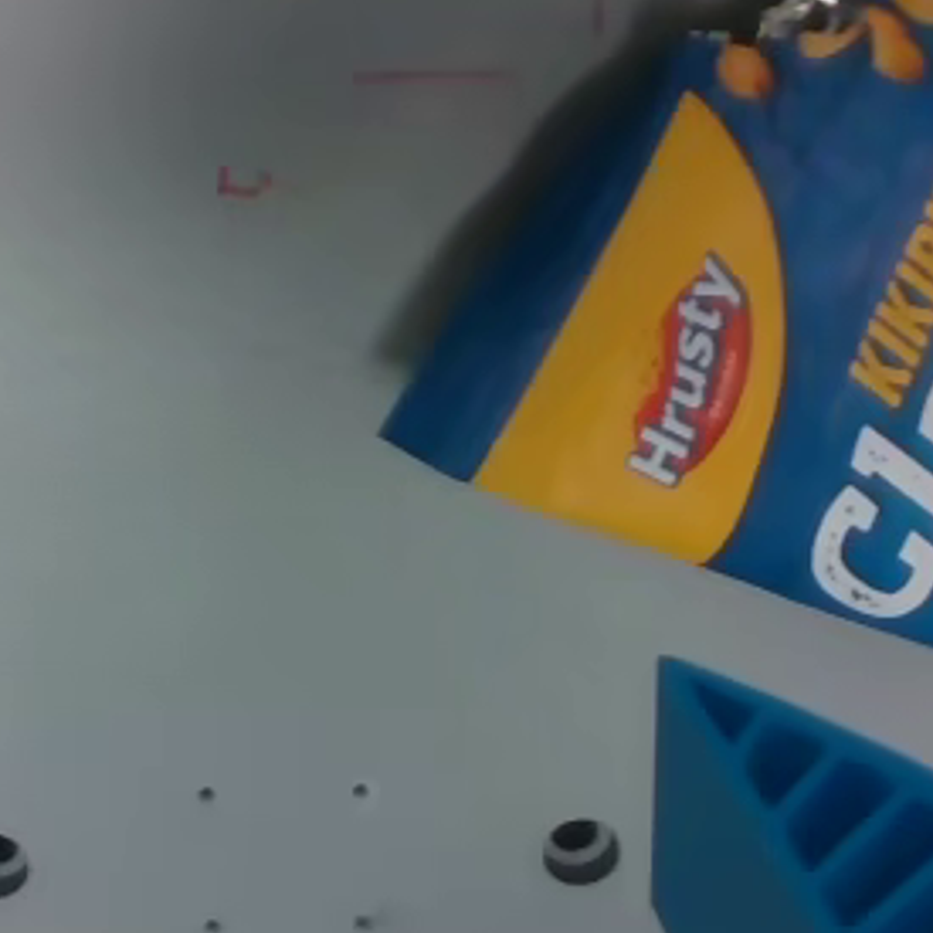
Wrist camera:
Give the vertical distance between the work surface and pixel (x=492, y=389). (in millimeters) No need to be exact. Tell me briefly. Measured up from the work surface, pixel (x=492, y=389) is at 36 mm.
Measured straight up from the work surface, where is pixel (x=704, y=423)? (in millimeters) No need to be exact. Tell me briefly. Pixel (x=704, y=423) is 34 mm above the work surface.
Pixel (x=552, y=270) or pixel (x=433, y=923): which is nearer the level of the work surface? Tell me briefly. The one that's lower is pixel (x=433, y=923).
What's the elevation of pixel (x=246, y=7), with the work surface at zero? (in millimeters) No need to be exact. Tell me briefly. Measured up from the work surface, pixel (x=246, y=7) is at 0 mm.
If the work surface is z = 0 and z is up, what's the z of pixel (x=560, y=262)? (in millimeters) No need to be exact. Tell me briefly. Pixel (x=560, y=262) is 33 mm above the work surface.
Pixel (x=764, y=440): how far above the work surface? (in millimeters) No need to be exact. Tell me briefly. Measured up from the work surface, pixel (x=764, y=440) is at 34 mm.
